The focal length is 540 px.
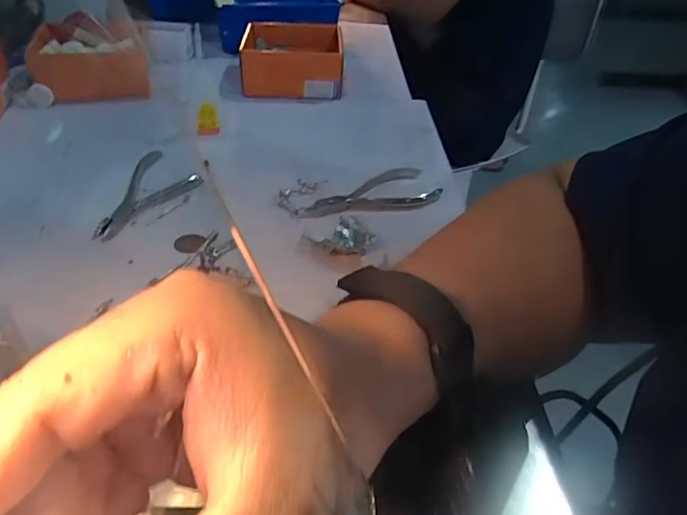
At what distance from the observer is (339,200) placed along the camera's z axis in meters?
0.453

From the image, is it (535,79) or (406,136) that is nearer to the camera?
(406,136)

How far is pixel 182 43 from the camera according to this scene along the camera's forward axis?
2.417ft

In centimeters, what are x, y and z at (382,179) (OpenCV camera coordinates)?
(3.6, -7.2, 49.5)

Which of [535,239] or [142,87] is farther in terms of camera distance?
[142,87]

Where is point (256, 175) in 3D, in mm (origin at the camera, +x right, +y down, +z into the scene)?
(-76, -72, 475)

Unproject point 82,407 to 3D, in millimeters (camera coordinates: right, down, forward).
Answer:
(-57, 33, 119)

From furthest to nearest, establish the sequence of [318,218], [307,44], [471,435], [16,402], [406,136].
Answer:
[307,44]
[406,136]
[318,218]
[471,435]
[16,402]

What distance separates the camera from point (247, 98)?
635 millimetres

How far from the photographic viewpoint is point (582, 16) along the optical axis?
1238 millimetres

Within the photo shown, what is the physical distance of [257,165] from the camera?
487 mm

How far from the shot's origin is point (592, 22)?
48.90 inches

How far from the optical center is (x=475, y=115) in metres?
1.339

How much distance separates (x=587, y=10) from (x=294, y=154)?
3.473 ft

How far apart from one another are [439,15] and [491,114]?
38.4 cm

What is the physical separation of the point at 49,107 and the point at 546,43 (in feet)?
3.600

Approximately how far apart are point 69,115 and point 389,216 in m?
0.360

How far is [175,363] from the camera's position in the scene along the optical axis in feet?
0.424

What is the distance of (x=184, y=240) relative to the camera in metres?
0.402

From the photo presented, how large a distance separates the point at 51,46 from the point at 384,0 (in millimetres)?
627

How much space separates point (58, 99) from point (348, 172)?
0.328 metres

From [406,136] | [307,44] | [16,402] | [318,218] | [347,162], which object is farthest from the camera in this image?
[307,44]

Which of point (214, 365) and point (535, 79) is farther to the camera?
point (535, 79)
